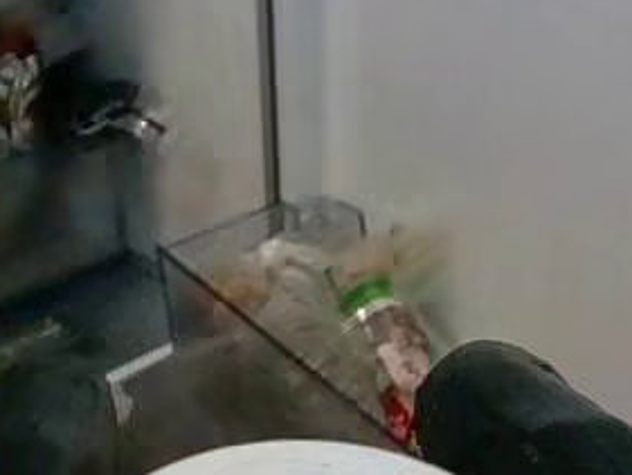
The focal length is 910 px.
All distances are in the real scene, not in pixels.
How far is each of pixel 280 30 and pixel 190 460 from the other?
462mm

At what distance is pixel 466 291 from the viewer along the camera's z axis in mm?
449

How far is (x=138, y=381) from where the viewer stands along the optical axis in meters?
0.573

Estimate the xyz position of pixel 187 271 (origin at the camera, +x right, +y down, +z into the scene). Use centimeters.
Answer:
(-6.8, 1.8, 46.7)

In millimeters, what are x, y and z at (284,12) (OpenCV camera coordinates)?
(-19, -122, 508)

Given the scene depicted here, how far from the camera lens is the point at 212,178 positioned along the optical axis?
2.037 feet

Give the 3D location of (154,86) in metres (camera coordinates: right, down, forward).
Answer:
(-0.114, -0.104, 0.629)

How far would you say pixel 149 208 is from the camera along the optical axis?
27.02 inches

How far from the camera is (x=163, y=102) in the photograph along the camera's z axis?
0.627 meters

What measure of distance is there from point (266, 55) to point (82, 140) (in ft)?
0.549

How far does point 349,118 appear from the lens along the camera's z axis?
0.492m

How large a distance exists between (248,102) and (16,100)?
163 millimetres

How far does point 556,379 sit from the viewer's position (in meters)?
0.089

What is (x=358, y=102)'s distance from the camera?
18.99 inches

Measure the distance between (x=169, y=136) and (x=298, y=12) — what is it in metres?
0.170

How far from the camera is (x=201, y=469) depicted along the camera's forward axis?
0.072m
